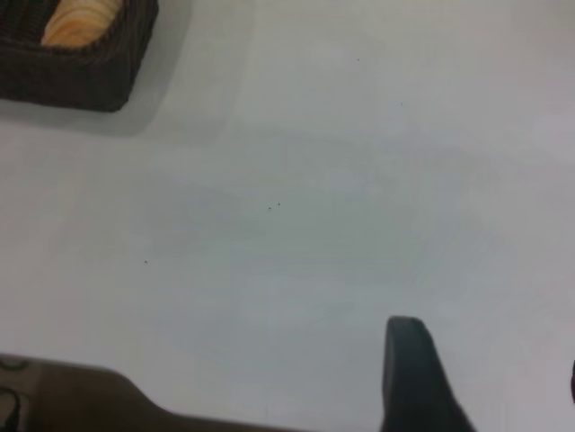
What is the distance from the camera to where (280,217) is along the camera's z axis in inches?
18.31

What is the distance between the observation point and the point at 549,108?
514 millimetres

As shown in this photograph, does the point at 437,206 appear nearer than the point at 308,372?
No

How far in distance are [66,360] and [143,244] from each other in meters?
0.105

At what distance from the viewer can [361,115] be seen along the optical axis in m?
0.511

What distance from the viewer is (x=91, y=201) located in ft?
1.548

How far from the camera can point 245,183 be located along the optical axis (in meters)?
0.480

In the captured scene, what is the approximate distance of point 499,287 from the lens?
0.438m

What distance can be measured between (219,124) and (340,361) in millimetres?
239

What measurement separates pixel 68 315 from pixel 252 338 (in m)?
0.144

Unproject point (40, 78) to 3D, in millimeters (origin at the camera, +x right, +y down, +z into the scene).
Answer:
(-198, -116, 452)

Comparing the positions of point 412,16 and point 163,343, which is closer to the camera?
point 163,343

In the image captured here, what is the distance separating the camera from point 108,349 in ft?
1.367

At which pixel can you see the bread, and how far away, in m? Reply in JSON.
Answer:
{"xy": [84, 20], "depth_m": 0.425}

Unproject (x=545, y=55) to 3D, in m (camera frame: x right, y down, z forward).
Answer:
(0.259, -0.163, 0.542)

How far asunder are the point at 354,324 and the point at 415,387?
1.101 feet

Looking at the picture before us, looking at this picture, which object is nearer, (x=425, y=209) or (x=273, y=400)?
(x=273, y=400)

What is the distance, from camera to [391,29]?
55.8 centimetres
